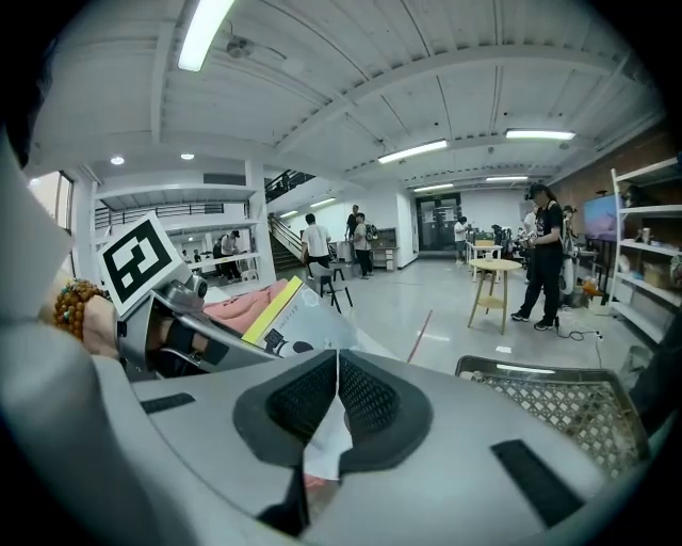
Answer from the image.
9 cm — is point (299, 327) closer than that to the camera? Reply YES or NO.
NO.
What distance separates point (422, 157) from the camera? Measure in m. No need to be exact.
Estimated at 3.13 m.
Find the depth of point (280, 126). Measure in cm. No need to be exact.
It's about 192 cm away.
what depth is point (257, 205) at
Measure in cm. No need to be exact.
Looks like 219 cm.
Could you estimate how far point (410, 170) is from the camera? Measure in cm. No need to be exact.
Somewhere near 391 cm.
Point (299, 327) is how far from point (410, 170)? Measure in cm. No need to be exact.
Approximately 519 cm.
